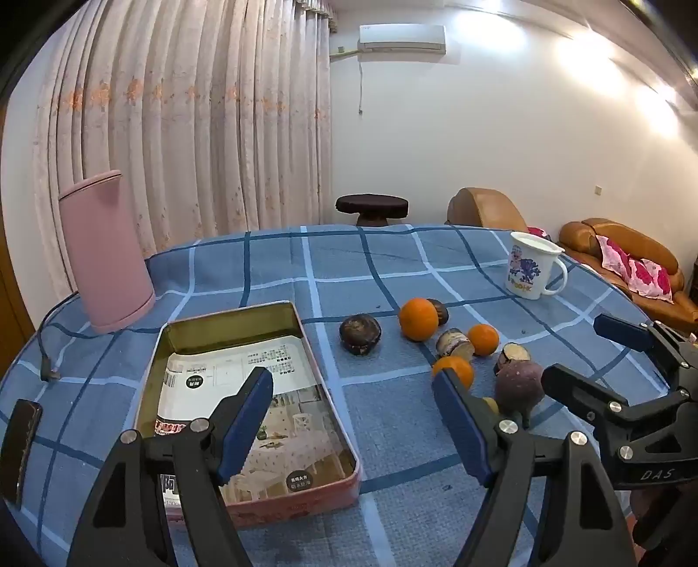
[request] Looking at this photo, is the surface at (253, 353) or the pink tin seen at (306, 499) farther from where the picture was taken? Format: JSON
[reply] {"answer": "surface at (253, 353)"}
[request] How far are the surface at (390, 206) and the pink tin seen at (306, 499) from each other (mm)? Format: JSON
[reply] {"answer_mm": 2143}
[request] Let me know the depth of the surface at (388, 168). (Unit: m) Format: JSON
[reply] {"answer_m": 2.387}
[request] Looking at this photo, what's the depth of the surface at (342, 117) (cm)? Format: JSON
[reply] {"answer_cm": 219.8}
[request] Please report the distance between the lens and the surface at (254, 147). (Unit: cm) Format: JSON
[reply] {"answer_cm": 136.9}
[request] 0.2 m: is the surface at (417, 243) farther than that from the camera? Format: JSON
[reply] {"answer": true}
